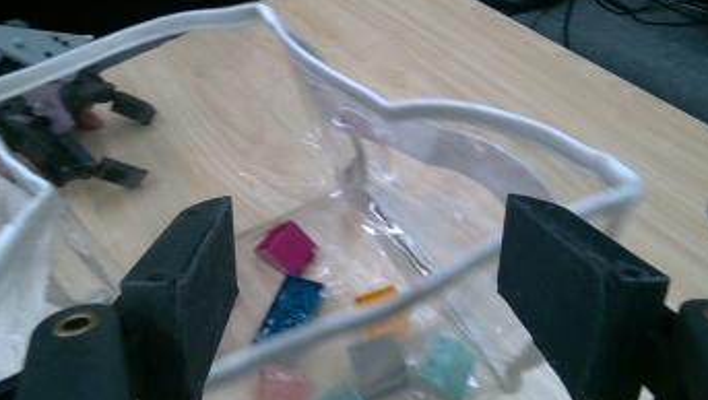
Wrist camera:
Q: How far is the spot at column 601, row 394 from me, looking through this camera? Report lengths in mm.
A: 75 mm
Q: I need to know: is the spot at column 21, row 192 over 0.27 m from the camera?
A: No
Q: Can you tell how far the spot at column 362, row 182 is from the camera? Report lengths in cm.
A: 39.9 cm
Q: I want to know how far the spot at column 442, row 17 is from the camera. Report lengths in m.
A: 0.547 m
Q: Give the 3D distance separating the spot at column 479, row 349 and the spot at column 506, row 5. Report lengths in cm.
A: 158.8 cm
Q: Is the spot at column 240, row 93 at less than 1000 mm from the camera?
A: Yes
